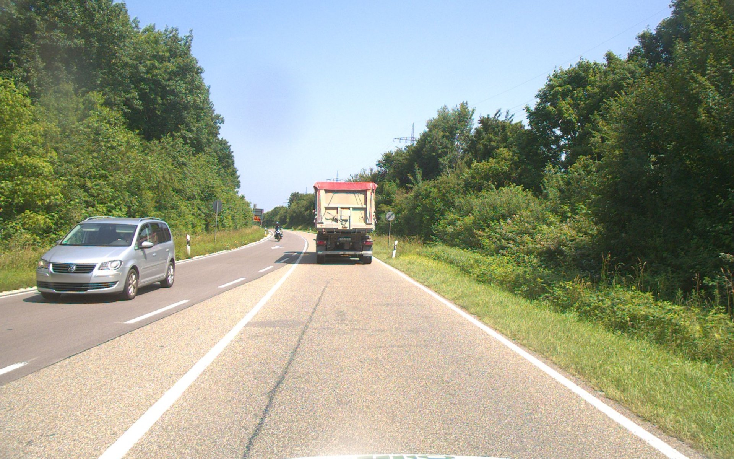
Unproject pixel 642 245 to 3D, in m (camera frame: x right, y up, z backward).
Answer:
(6.90, -0.48, -15.85)

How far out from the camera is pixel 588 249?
61.8 feet

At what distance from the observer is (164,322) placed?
1000 cm

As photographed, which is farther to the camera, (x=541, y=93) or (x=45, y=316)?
(x=541, y=93)

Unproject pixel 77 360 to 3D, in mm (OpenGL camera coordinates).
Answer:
(-3397, -1478, -7099)

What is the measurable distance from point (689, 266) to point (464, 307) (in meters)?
5.11

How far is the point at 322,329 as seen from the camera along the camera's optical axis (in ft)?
31.5

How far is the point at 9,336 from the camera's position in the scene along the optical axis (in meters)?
8.65

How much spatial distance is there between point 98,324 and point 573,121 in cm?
3796

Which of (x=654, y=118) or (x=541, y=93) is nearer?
(x=654, y=118)

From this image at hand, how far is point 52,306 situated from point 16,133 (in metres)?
12.6

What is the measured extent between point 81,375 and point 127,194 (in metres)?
28.1

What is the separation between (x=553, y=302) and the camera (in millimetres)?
13455

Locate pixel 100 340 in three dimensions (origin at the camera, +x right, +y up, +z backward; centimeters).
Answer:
(-374, -150, -848)

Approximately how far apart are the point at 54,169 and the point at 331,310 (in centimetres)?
1758

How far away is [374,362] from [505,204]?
2580cm

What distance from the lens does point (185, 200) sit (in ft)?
167

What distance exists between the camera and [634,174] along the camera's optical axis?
1511 cm

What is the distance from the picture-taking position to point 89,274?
12676mm

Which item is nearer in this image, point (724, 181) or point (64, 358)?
point (64, 358)

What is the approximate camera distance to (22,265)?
17914 mm

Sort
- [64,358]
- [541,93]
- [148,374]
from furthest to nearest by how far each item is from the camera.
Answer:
[541,93], [64,358], [148,374]

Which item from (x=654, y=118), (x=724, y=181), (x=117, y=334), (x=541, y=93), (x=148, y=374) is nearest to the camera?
(x=148, y=374)
